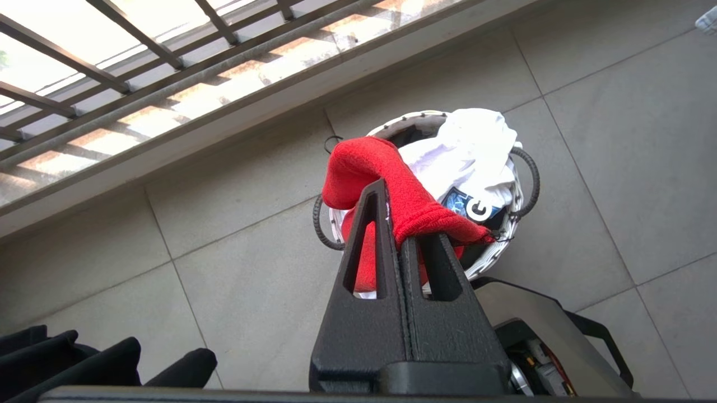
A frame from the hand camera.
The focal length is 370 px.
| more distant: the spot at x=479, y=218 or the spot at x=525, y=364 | spot at x=525, y=364 |
